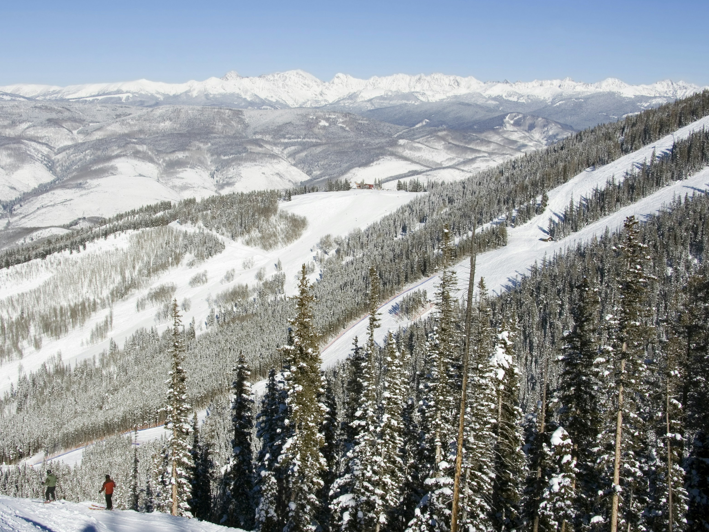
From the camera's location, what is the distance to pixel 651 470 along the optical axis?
30586mm

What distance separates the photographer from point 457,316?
41.3 meters

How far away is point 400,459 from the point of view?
33852 mm

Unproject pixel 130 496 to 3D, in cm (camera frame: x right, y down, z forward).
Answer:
(-2644, 2714, 6160)

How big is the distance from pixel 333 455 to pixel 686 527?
2349 centimetres

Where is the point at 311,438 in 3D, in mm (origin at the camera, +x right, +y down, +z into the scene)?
(-2568, 10105, 31157)

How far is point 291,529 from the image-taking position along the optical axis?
30.9 metres

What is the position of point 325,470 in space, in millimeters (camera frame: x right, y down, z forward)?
(-1957, 13783, 35690)

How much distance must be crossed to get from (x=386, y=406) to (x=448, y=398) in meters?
3.73

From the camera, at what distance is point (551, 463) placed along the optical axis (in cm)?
2649

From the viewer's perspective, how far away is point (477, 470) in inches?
1112

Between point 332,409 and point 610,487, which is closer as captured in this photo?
point 610,487

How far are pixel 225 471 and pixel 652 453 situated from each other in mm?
43088

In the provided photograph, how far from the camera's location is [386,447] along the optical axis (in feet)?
104

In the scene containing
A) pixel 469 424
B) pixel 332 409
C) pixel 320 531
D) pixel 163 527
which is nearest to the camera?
pixel 163 527

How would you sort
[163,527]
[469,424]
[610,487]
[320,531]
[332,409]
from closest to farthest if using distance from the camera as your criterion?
[163,527] < [610,487] < [469,424] < [320,531] < [332,409]

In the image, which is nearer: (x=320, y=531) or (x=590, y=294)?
(x=590, y=294)

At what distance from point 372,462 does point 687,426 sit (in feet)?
58.0

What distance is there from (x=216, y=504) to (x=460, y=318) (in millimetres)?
38927

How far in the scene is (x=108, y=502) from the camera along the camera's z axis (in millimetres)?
25616

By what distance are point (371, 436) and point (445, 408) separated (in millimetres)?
4633

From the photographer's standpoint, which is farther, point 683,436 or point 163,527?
point 683,436

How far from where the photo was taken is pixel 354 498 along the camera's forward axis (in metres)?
32.4
